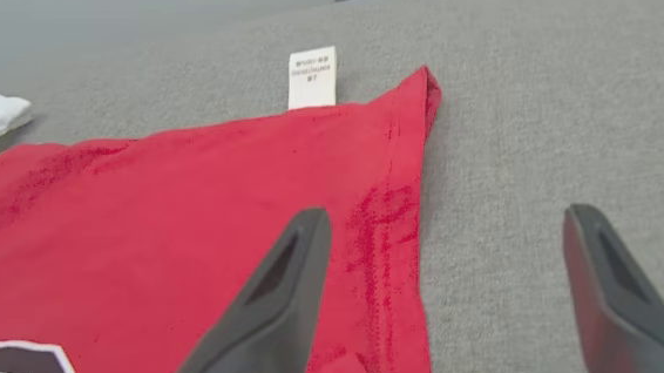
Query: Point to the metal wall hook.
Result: not found
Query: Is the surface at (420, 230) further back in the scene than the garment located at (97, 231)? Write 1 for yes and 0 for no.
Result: 0
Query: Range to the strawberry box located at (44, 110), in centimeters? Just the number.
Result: can't see any strawberry box
